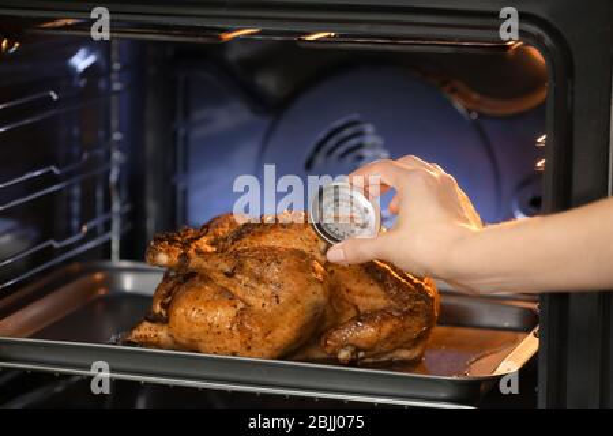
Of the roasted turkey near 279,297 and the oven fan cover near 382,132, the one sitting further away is the oven fan cover.
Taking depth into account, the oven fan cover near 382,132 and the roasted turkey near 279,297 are one foot apart.
